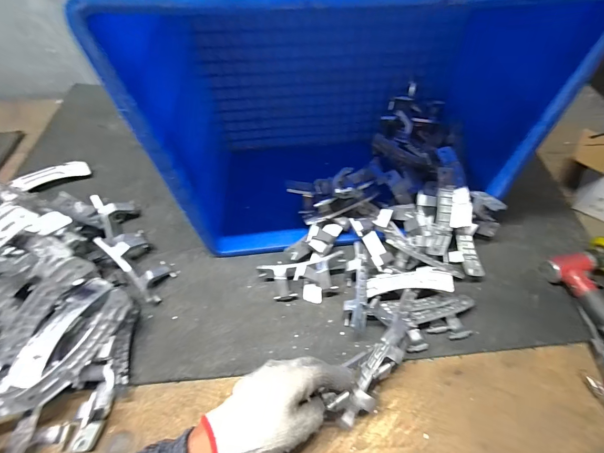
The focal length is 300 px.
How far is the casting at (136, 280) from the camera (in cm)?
53.5
